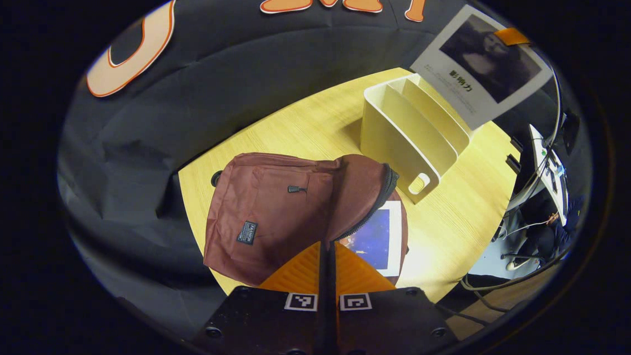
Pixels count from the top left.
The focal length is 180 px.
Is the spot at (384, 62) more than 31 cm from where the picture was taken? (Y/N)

Y

